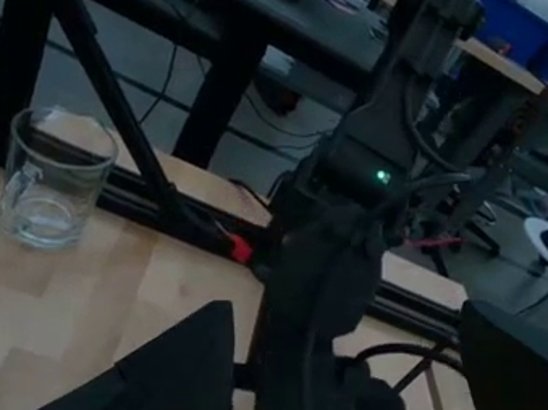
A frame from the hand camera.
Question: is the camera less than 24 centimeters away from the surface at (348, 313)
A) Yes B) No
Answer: B

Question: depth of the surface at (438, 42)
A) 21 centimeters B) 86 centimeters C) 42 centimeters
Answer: C

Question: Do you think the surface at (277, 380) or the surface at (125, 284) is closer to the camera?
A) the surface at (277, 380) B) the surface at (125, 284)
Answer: A

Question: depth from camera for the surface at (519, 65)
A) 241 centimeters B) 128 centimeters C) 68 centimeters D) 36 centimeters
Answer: A

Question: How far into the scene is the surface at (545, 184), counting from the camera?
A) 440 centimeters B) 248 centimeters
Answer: B

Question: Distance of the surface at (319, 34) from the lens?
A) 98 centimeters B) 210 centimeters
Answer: A

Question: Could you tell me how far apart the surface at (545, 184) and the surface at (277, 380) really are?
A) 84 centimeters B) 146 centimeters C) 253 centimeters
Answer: C

